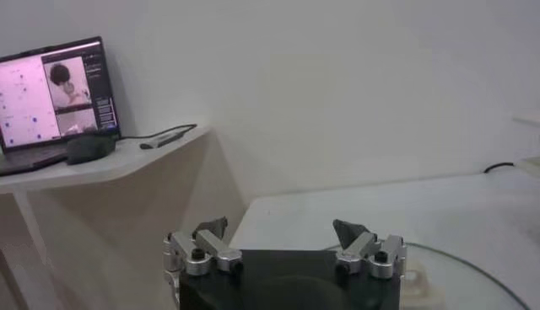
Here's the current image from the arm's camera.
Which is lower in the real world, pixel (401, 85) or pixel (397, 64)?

Pixel (401, 85)

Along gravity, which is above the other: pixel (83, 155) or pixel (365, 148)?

Pixel (83, 155)

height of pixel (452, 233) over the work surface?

~0.0cm

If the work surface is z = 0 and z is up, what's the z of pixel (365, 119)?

~15.8cm

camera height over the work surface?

~28.5cm

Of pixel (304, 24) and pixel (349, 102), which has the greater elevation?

Pixel (304, 24)

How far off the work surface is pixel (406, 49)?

~29.3cm

